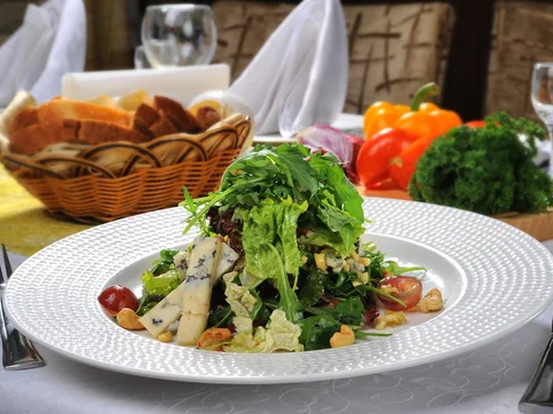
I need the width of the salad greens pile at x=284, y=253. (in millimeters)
152 mm

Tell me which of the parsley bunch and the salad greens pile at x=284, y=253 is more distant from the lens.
the parsley bunch

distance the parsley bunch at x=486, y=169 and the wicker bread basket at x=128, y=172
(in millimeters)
271 mm

